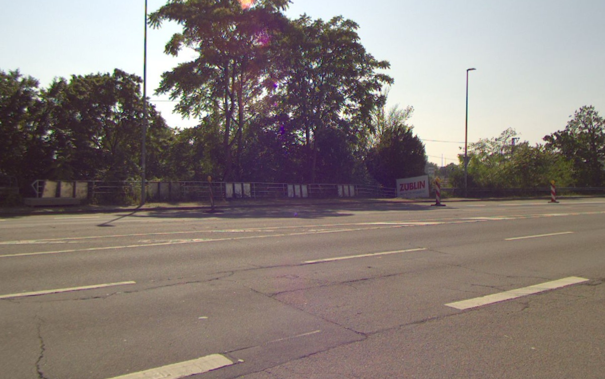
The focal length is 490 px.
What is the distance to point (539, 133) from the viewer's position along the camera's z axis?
5971cm

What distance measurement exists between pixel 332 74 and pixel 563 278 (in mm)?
33441

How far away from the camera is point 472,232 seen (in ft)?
40.1

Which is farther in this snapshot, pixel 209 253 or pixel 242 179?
pixel 242 179

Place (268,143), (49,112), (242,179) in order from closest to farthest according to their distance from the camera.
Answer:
1. (49,112)
2. (242,179)
3. (268,143)

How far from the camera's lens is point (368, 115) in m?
35.4

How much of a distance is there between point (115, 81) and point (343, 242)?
71.3 feet

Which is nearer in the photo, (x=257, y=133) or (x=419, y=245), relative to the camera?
(x=419, y=245)

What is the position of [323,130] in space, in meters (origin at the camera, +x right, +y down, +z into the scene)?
(1.42, -3.81, 33.16)

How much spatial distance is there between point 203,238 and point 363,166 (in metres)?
31.1

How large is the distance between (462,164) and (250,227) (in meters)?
32.3

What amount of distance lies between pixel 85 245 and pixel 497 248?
306 inches

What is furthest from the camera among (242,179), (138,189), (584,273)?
(242,179)

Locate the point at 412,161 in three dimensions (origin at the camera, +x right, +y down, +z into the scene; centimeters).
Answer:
(976, -242, 4434)

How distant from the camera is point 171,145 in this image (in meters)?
34.8

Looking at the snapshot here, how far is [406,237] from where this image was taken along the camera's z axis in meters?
11.1

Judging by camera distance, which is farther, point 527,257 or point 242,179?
point 242,179

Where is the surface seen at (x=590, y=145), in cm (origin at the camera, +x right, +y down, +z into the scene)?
(3417, -510, 5949)

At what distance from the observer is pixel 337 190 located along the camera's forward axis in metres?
36.0

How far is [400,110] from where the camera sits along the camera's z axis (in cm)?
4162

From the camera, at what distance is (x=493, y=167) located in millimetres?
44077

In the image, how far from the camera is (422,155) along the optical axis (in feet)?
154

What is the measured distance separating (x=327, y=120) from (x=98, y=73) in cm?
1847
